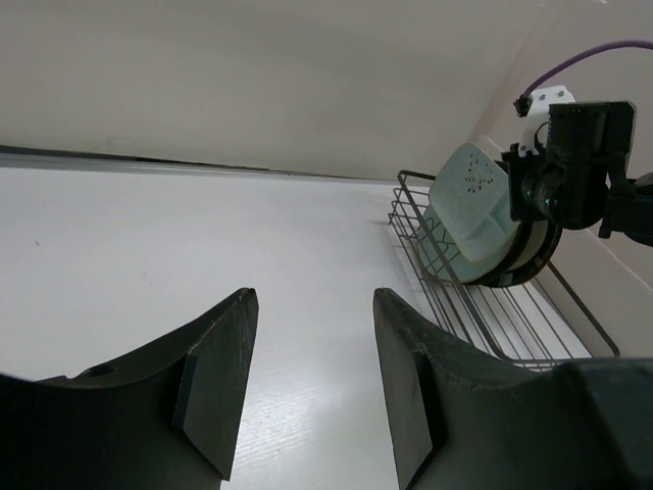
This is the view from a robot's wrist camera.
Prompt: So how far away from us is the surface at (282, 466) in this picture? No need to be exact. Tell me briefly.
Response: Somewhere near 41 centimetres.

Prompt: Tell me whether the surface at (266, 458) is closer to the camera than the surface at (494, 217).
Response: yes

Prompt: In this picture, how far from the camera is the surface at (410, 130)? No need to be exact. Tell me briefly.
Response: The camera is 90 centimetres from the surface at (410, 130).

Prompt: Determine whether the surface at (383, 215) is located at a distance greater than 100 centimetres from the camera.
Response: no

Prompt: Check which of the surface at (41, 86) and the surface at (408, 347) is farther from the camera. Tell me briefly.
Response: Probably the surface at (41, 86).

